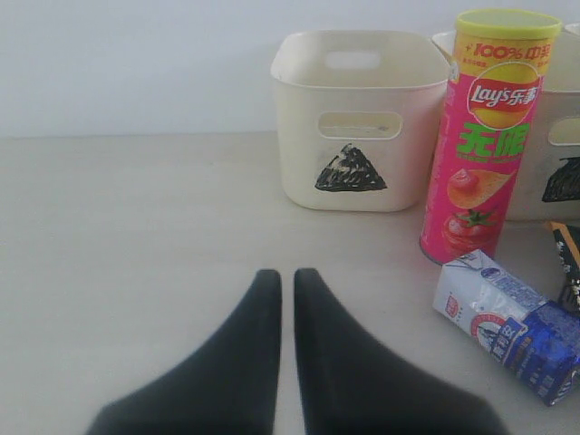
range to the spot at pixel (373,377) (mm): 64
nearest to cam (the spot at pixel (351,350)|the spot at pixel (157,362)): spot at pixel (351,350)
the spot at pixel (498,220) compared to the spot at pixel (146,140), nearer: spot at pixel (498,220)
the spot at pixel (496,31) distance to camera (mm): 306
the spot at pixel (410,247) depth from viewpoint (mm): 445
distance the spot at pixel (373,377) to the spot at pixel (146,140) (mm): 673
